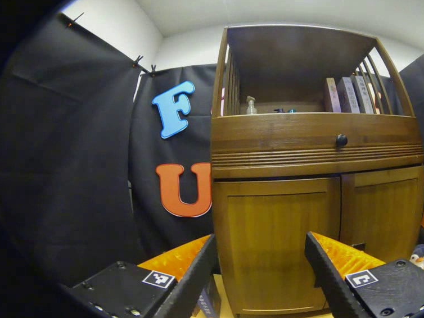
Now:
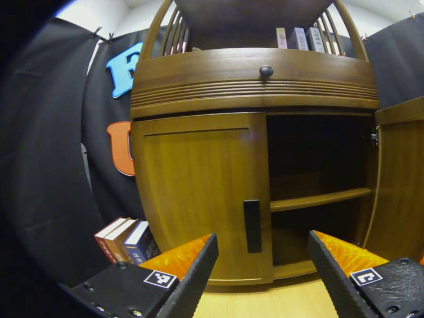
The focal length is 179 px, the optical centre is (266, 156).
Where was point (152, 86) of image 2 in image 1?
[234, 148]
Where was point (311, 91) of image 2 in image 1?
[374, 154]
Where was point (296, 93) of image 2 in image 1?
[363, 158]
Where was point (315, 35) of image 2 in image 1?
[360, 84]
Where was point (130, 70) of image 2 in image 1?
[179, 111]
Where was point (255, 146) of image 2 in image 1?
[330, 206]
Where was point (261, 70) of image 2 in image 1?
[336, 139]
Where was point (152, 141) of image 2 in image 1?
[235, 202]
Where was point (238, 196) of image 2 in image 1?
hidden
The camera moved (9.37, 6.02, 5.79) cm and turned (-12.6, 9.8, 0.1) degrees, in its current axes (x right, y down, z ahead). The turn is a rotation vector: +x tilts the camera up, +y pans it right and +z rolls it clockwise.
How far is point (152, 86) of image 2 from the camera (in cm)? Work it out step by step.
Same point in image 1: (234, 148)
Lens distortion: too large to triangulate
Depth ≈ 27.3 cm
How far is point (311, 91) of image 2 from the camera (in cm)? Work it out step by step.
Same point in image 1: (374, 154)
Lens distortion: too large to triangulate
Depth ≈ 32.7 cm
